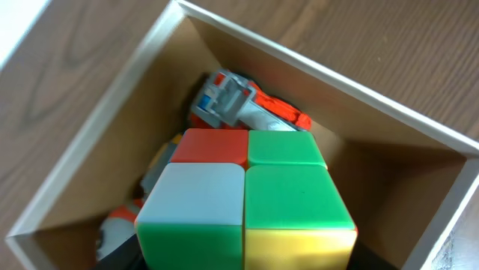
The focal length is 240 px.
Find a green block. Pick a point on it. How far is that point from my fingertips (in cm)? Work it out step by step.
Where the fingertips would meet: at (238, 221), depth ≈ 9.5 cm
Green block: at (293, 199), depth ≈ 6.3 cm
Forward = object depth − fingertip depth = 6.3 − 9.5 = -3.2 cm
Right of the fingertips ≈ 1.4 cm
Down from the fingertips ≈ -1.7 cm
Total distance = √(forward² + right² + down²) = √((-3.2)² + 1.4² + (-1.7)²) = 3.9 cm
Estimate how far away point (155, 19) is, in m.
0.289
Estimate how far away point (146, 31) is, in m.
0.288
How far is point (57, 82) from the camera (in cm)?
30.7
